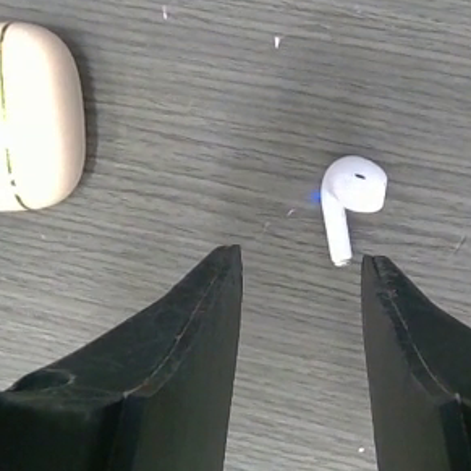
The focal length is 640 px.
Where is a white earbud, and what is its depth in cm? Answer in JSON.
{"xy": [352, 182], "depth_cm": 17.2}
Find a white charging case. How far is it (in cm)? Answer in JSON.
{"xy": [0, 84], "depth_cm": 17.0}
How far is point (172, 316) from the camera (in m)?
0.104
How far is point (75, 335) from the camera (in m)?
0.199
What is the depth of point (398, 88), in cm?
18.0
